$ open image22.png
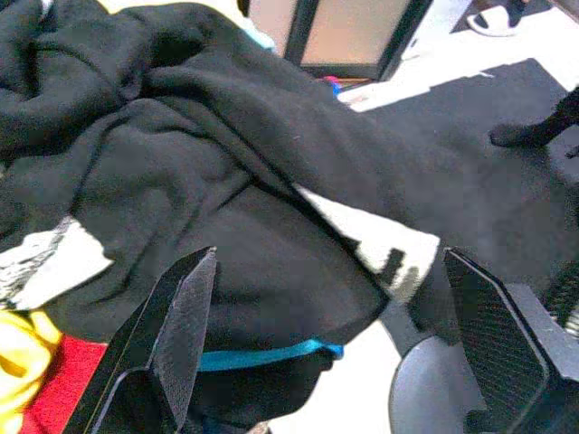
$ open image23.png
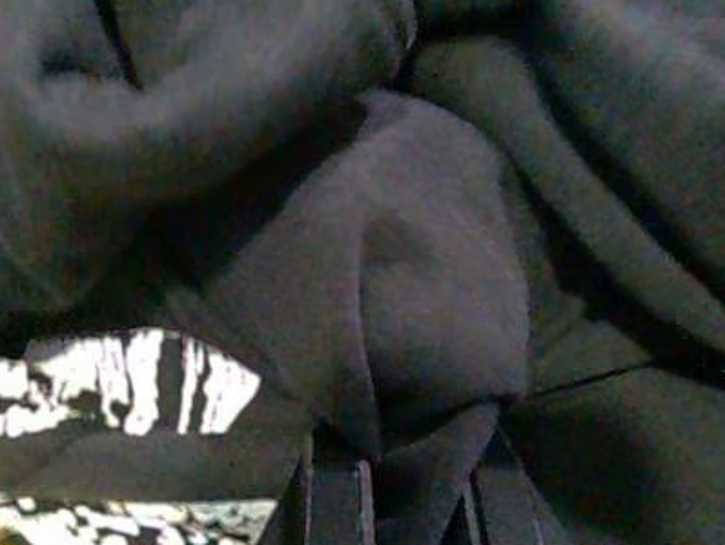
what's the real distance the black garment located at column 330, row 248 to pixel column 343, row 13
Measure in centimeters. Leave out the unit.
2.3
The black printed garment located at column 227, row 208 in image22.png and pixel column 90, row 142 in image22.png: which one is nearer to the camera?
pixel column 90, row 142 in image22.png
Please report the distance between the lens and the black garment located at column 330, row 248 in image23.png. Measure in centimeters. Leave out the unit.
7.8
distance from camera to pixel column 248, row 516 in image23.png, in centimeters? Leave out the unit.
9.8
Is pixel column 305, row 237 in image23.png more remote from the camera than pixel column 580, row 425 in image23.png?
no
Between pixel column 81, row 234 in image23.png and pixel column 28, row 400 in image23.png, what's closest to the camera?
pixel column 81, row 234 in image23.png
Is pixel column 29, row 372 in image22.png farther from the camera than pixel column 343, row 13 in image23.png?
yes
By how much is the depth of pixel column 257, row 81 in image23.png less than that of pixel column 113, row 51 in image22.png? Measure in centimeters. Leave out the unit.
6.1
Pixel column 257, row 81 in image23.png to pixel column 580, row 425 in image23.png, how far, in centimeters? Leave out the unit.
6.6
